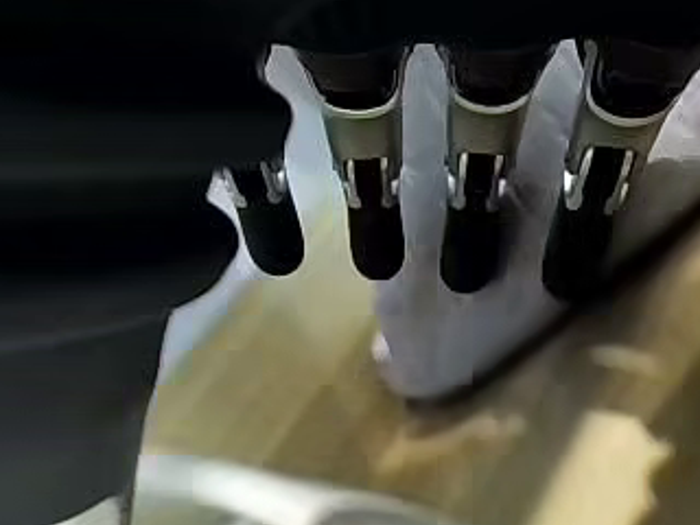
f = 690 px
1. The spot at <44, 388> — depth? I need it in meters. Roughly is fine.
0.06m
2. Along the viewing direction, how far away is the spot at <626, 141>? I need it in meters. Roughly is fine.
0.12m
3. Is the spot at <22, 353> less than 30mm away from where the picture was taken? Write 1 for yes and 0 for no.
0
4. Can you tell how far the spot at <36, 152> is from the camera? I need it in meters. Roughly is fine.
0.05m
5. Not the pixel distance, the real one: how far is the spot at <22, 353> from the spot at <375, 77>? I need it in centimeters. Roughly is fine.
9cm
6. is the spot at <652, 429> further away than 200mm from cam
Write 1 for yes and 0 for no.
0
